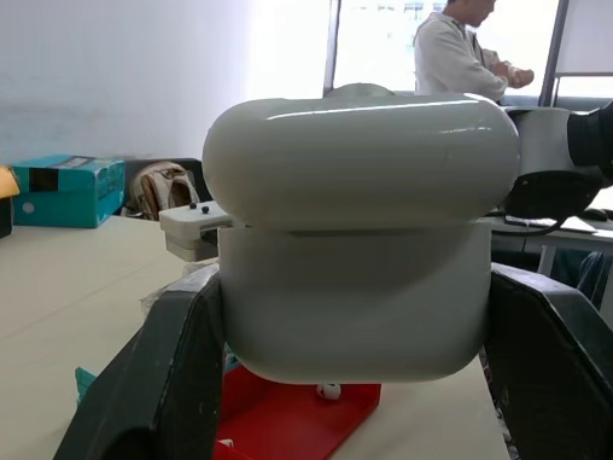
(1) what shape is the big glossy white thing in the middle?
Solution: Boxy with rounded edges
(2) Looking at this photo, what's the depth of the surface at (438, 211)? (in metres) Reply in plain English.
Solution: Estimated at 0.076 m.
(3) Which is the more distant of the surface at (351, 444) and the case near (360, 258)? Reply in plain English.
Solution: The surface at (351, 444) is the farther one.
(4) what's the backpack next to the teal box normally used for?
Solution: It's used for carrying personal belongings.
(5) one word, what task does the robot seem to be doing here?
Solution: Grasping
(6) What's the camera depth reading for the surface at (425, 349)? (in metres) Reply in plain English.
Solution: I'd say 0.084 m.
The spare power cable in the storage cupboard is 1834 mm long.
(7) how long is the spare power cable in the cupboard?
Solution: The spare power cable is 1834 mm long.
